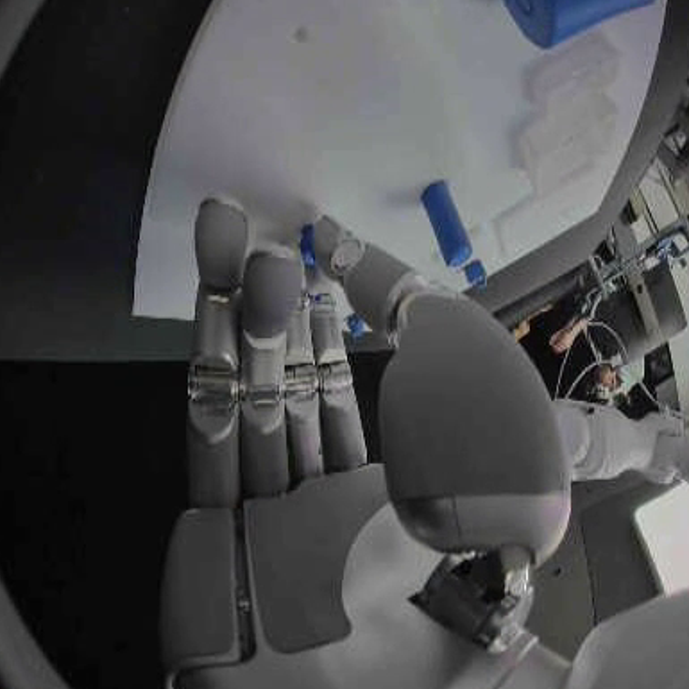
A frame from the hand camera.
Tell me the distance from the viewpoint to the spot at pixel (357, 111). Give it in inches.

3.2 inches

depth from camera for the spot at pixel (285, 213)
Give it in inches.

4.8 inches

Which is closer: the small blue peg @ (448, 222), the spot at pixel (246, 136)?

the spot at pixel (246, 136)

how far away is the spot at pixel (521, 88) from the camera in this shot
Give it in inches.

2.9 inches

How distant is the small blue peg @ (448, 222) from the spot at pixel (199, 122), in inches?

4.7 inches

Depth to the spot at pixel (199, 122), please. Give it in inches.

2.5 inches

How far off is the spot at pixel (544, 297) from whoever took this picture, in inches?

42.8 inches

